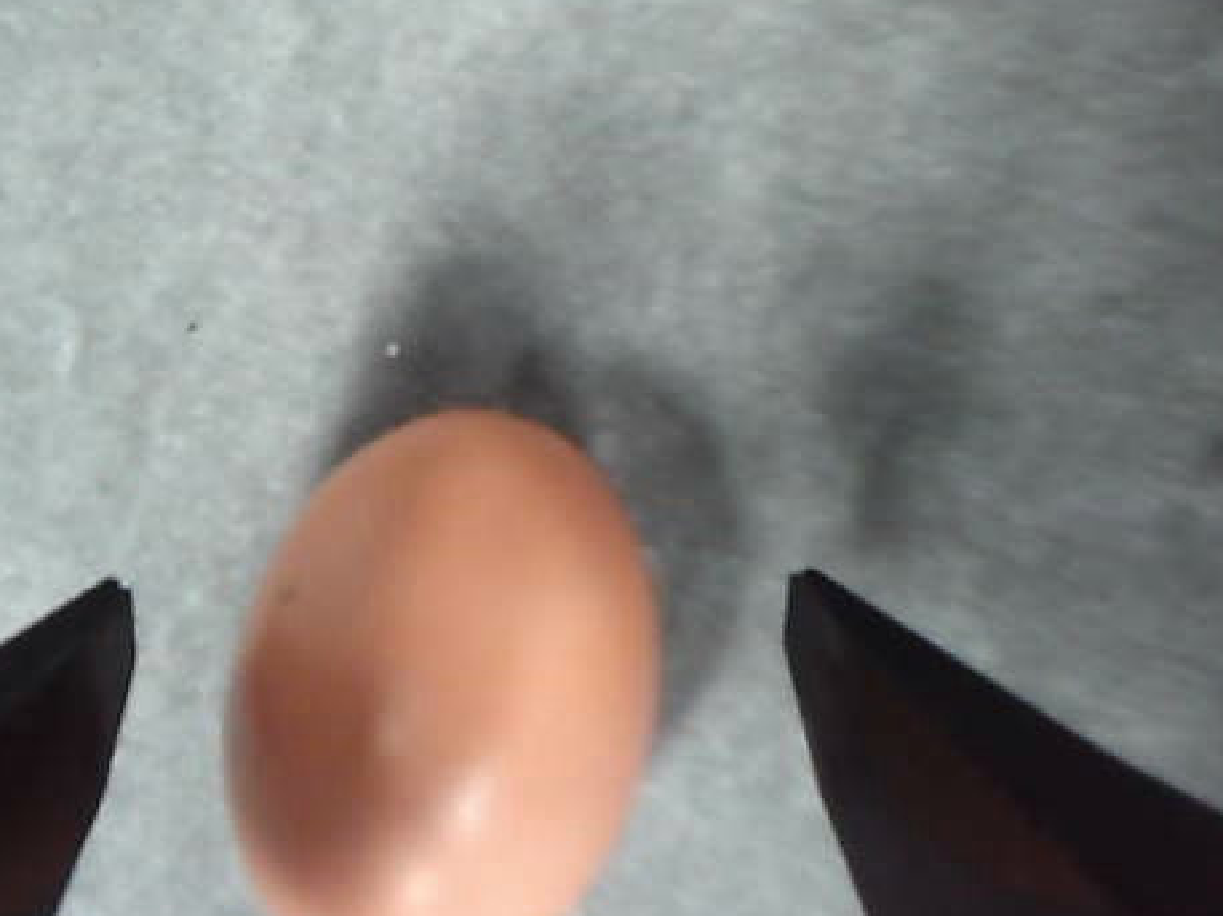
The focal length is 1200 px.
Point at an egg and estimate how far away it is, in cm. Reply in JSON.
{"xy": [444, 690], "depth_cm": 11.0}
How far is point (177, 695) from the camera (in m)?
0.15
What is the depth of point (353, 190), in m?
0.15
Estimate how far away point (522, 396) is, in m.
0.15
